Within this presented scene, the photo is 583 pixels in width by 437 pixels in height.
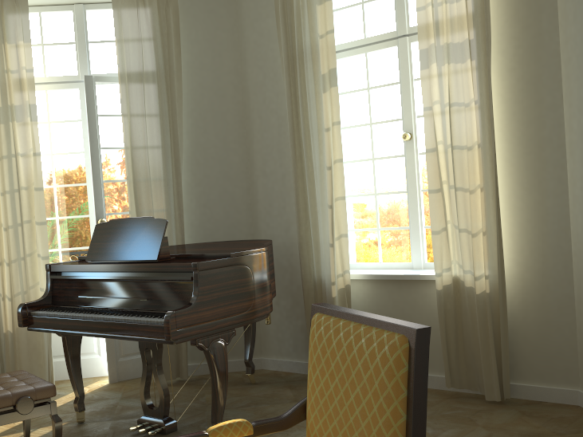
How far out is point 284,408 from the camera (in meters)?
5.02

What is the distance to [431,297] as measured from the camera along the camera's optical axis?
5285 mm

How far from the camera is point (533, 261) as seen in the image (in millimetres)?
4829

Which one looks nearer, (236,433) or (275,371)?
(236,433)

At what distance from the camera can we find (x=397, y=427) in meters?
1.93

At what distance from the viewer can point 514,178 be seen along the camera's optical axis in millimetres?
4873

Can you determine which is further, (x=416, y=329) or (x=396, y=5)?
(x=396, y=5)

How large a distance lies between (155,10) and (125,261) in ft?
8.32

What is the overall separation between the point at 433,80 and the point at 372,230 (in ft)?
4.61

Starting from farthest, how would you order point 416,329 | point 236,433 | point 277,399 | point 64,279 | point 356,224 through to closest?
point 356,224 → point 277,399 → point 64,279 → point 236,433 → point 416,329

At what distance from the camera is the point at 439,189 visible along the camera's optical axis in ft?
16.5

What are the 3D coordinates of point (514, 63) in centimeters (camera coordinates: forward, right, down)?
(483, 149, -104)

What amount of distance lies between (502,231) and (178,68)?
298cm

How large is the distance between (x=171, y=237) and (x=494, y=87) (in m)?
2.87

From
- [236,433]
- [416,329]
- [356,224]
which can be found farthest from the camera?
[356,224]

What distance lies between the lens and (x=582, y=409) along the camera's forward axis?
15.1 feet

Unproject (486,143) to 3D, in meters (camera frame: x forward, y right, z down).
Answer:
(4.82, 1.30, -0.50)

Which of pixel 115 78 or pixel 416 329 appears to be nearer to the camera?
pixel 416 329

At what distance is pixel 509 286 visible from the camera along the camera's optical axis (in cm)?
494

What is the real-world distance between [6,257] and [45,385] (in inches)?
91.0

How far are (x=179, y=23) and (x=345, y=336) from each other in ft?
14.6

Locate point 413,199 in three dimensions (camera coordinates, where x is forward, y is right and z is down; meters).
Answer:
(5.65, 0.96, -0.15)

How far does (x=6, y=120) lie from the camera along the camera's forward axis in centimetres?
581
